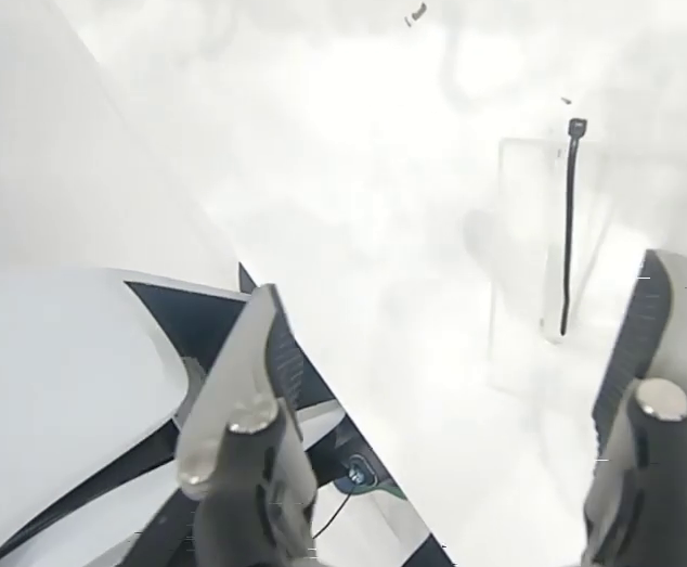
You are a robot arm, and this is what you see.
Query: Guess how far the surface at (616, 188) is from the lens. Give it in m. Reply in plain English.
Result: It's roughly 0.15 meters from the lens.
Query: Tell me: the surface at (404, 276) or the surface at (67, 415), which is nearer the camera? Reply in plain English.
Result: Closer: the surface at (404, 276)
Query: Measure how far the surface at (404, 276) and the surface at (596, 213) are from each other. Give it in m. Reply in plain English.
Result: roughly 0.10 meters
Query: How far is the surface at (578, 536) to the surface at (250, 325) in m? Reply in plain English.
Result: Roughly 0.19 meters in a straight line.
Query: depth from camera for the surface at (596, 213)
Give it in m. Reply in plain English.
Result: The surface at (596, 213) sits about 0.16 meters away.
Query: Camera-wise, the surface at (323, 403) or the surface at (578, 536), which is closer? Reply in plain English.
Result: Going with the surface at (578, 536).
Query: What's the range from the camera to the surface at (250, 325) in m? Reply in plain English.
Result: Its depth is about 0.12 meters.
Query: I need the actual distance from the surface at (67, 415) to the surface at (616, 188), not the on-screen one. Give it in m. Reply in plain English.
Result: Approximately 0.35 meters.
